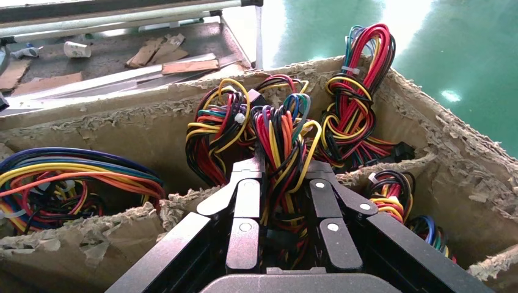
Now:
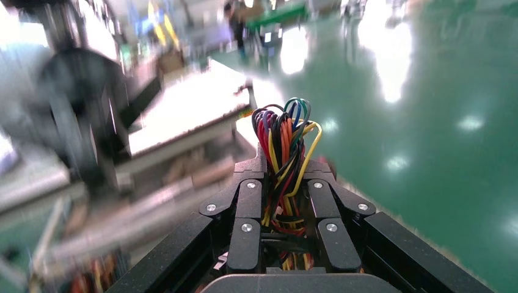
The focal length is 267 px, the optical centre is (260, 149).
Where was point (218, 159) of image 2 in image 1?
[198, 55]
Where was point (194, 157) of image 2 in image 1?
[170, 44]
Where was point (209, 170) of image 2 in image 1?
[183, 65]
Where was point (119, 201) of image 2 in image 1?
[69, 72]
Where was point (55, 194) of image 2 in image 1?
out of view
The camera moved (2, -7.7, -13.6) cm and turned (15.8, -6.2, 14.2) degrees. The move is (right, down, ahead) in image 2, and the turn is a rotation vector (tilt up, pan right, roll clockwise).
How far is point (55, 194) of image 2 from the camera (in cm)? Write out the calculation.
Same point in image 1: out of view, so can't triangulate
Depth ≈ 90.0 cm
